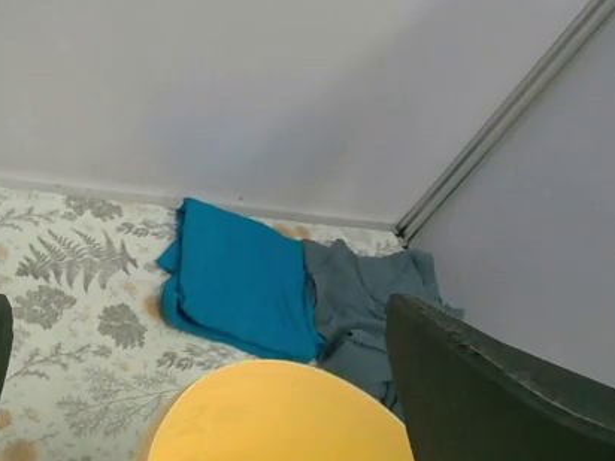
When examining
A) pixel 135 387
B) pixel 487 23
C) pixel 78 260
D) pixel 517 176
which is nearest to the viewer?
pixel 135 387

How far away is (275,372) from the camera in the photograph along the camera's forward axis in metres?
0.454

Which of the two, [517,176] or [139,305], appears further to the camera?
[517,176]

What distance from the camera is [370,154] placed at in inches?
40.72

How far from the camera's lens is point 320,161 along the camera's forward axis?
1001mm

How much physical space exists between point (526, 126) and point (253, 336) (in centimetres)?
57.6

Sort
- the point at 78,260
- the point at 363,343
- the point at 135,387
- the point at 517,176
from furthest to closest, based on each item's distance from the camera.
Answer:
1. the point at 517,176
2. the point at 363,343
3. the point at 78,260
4. the point at 135,387

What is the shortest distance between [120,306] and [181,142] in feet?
0.817

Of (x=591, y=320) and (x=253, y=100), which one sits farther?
(x=591, y=320)

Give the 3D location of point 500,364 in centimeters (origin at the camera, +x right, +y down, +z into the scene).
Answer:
(2.9, 2.0, 10.3)

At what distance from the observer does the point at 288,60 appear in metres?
0.828

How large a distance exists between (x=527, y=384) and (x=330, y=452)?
0.435 metres

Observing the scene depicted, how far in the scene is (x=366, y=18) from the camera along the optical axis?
83.2 cm

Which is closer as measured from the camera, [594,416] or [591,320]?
[594,416]

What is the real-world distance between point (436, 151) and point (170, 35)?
532mm

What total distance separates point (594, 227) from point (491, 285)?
0.184m

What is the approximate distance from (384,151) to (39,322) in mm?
606

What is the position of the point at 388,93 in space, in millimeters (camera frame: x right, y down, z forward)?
(113, -199, 951)

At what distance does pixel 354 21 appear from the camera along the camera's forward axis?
82.6cm

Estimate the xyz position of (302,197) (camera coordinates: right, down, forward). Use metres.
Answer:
(-0.012, -0.053, 1.045)

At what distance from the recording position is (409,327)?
0.452ft

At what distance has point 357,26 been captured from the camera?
83.4 cm

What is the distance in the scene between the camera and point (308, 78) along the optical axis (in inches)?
34.01
